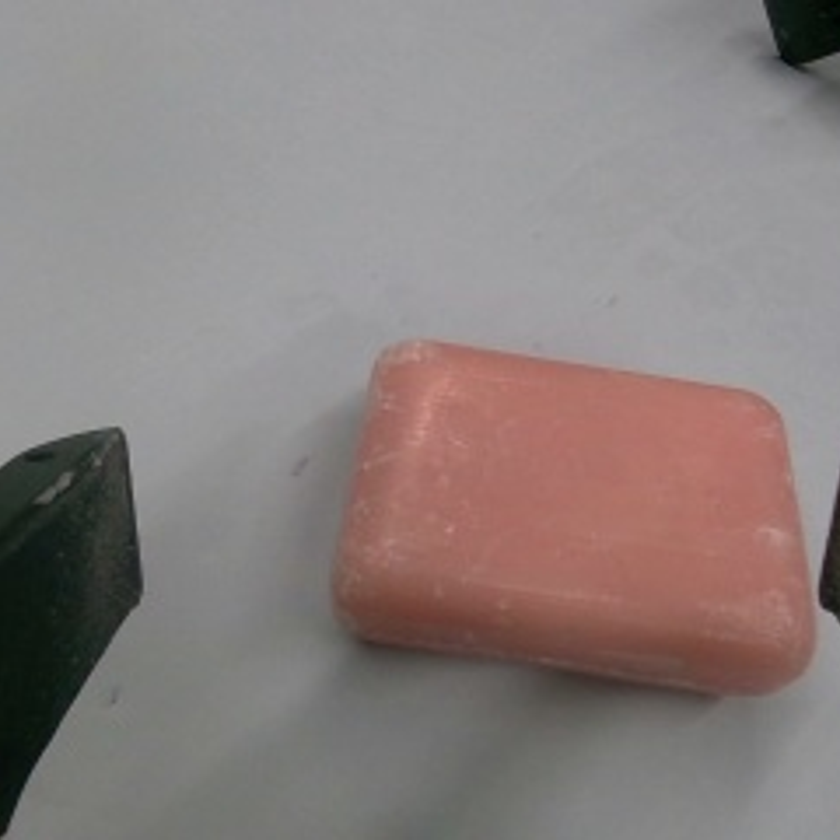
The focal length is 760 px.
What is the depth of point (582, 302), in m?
0.185
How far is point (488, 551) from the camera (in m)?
0.117
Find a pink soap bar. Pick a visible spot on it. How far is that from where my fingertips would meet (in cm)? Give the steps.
Where the fingertips would meet: at (467, 470), depth: about 11.4 cm
Pink soap bar: at (568, 537), depth: about 11.9 cm
Ahead = object depth - fingertip depth = 11.9 - 11.4 = 0.5 cm
Right of the fingertips: about 1.6 cm
Down from the fingertips: about 1.1 cm
Total distance = sqrt(ahead^2 + right^2 + down^2) = sqrt(0.5^2 + 1.6^2 + 1.1^2) = 2.0 cm
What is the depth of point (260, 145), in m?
0.206
